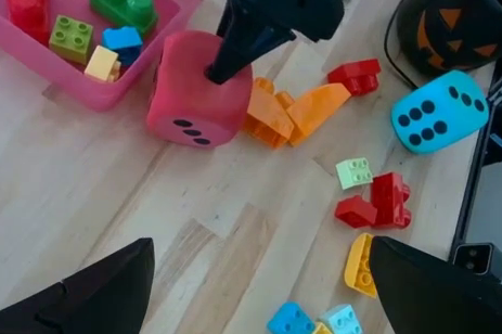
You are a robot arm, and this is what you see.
Prompt: If the image were flipped top to bottom before planning, on which side, right or left, would the green brick at column 72, row 33 appear?
a) right b) left
Response: b)

Prompt: With a dark bar growing down from the image's top, would the red die at column 197, row 112 stay uncovered longer than the green brick at column 72, row 33?
a) no b) yes
Response: b)

Prompt: Sharing only one half of the picture, left or right, which half would mostly show the green brick at column 72, row 33?
a) right b) left
Response: b)

Prompt: Looking through the wrist camera, on which side of the gripper would you find the red die at column 197, row 112: right or left?
a) right b) left
Response: b)

